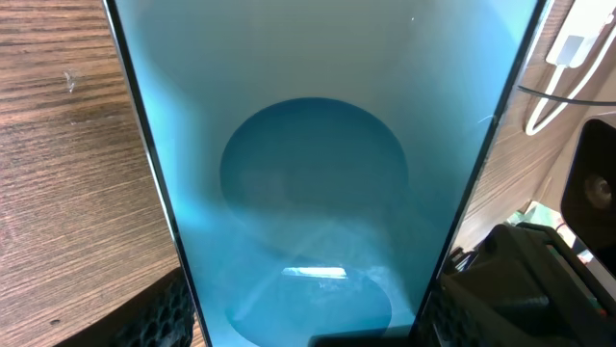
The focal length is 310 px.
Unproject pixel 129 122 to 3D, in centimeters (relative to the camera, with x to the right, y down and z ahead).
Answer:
(-6.4, -1.8, 11.0)

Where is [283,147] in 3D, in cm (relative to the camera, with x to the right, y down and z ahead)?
(-0.6, -0.6, 7.1)

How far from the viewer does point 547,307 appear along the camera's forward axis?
10.4cm

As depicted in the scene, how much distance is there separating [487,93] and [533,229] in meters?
0.10

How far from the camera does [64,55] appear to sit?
0.09m

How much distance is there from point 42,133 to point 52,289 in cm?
6.7

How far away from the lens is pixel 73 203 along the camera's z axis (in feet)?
0.37

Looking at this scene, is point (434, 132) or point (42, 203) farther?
point (42, 203)

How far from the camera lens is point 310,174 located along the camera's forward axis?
0.241 feet

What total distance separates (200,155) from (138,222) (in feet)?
0.27

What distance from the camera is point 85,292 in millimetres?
132

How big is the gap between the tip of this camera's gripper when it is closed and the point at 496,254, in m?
0.08

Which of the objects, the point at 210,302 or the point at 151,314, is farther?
the point at 210,302

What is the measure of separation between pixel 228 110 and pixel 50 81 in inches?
2.58

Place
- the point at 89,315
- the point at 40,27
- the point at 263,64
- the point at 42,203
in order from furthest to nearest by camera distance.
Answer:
the point at 89,315
the point at 42,203
the point at 40,27
the point at 263,64

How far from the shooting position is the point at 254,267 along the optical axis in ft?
0.28

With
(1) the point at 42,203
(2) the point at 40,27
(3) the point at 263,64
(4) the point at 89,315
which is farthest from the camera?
(4) the point at 89,315

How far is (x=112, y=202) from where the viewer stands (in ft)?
0.40

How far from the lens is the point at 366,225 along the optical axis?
0.259 ft

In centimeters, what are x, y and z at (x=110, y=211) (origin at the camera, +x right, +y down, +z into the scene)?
(-7.8, 1.4, 12.2)

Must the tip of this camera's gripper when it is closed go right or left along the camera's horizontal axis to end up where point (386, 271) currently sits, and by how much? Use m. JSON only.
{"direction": "right", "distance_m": 0.022}

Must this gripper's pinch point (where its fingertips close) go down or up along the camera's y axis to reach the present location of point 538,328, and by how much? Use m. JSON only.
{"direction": "down", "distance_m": 0.020}

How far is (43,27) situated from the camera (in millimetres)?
85

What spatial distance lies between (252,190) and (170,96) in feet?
0.09

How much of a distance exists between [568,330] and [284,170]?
102 mm

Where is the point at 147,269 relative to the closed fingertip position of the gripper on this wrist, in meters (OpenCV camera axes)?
(-0.075, 0.011, 0.051)

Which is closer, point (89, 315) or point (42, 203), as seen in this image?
point (42, 203)
